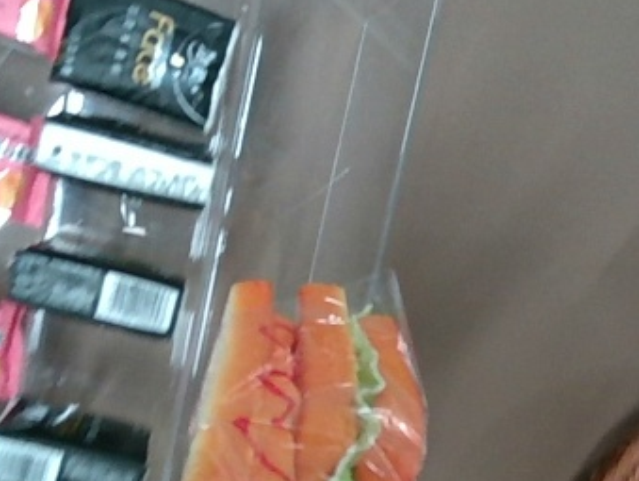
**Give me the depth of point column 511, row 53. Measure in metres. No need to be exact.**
0.49

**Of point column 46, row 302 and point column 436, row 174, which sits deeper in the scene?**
point column 436, row 174

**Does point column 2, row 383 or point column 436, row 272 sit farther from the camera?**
point column 436, row 272

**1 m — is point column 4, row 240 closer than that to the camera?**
yes

